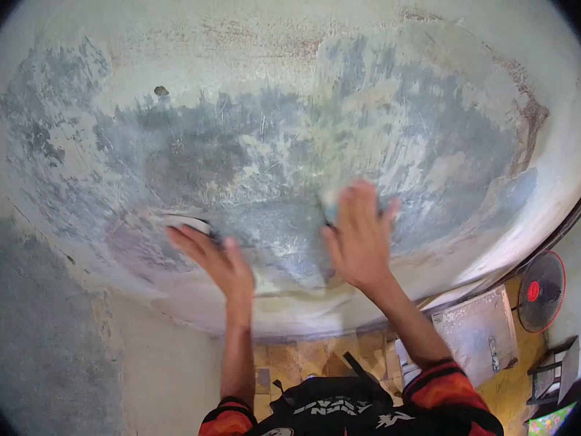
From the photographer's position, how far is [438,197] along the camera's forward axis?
304 mm

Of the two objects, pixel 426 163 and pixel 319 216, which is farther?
pixel 319 216

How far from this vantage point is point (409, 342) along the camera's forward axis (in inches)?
12.14

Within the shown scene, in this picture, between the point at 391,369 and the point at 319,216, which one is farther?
the point at 391,369

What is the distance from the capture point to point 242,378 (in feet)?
1.111

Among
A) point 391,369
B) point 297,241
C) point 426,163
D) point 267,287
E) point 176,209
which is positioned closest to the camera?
point 426,163

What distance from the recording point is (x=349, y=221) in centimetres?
29.6

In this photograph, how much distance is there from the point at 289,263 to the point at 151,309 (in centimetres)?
71.1

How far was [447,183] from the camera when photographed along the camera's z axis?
0.907 ft

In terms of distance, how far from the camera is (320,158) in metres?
0.237

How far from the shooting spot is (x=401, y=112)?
189 millimetres

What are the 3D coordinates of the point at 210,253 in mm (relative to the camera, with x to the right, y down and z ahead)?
(-125, 55, 333)

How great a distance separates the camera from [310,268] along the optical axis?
475 mm

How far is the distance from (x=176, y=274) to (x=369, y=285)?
0.417 metres

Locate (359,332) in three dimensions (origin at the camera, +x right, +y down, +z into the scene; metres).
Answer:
(0.485, 0.796, 1.356)

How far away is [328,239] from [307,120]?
0.614 feet

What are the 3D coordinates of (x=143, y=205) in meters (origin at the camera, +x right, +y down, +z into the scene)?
(-0.213, -0.019, 0.273)

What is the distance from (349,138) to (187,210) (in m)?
0.231

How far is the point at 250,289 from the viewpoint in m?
0.352

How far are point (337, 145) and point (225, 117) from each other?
0.117 metres

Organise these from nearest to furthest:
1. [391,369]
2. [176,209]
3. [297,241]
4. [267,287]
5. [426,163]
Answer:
[426,163], [176,209], [297,241], [267,287], [391,369]

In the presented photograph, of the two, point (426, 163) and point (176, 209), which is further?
point (176, 209)

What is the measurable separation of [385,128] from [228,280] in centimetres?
30.9
